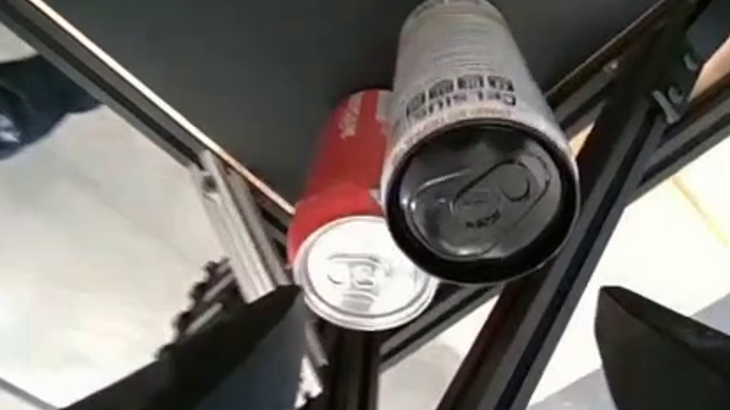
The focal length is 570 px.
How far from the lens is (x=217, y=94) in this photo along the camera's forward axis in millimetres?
319

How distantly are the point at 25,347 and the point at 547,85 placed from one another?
1570 mm

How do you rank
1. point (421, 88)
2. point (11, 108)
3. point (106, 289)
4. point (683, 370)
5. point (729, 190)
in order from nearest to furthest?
1. point (683, 370)
2. point (421, 88)
3. point (729, 190)
4. point (11, 108)
5. point (106, 289)

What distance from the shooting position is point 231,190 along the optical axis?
32.6 cm

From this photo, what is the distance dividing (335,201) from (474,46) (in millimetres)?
79

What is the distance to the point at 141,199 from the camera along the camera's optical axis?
1.21m

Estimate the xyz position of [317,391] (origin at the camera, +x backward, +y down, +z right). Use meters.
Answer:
(-0.274, 0.090, -0.022)

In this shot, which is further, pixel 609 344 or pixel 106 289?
pixel 106 289

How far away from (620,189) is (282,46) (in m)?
0.18

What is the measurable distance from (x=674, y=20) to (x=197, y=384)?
0.900 ft

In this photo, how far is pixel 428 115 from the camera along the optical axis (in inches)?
6.92

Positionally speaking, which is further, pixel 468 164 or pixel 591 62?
pixel 591 62

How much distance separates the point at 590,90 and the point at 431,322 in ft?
0.54

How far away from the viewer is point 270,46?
0.30 metres

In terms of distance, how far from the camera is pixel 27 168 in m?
1.18

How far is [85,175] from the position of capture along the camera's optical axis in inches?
46.58

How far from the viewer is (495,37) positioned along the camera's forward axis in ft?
0.77

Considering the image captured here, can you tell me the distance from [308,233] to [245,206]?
0.12 metres

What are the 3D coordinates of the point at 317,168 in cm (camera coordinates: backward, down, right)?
(-26.1, -1.7, -2.1)

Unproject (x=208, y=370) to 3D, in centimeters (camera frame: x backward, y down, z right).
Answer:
(-7.2, 2.1, -1.9)

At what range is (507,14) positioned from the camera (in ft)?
0.93

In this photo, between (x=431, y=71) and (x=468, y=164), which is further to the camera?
(x=431, y=71)

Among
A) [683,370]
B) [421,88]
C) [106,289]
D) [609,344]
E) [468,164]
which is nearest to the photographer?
[683,370]
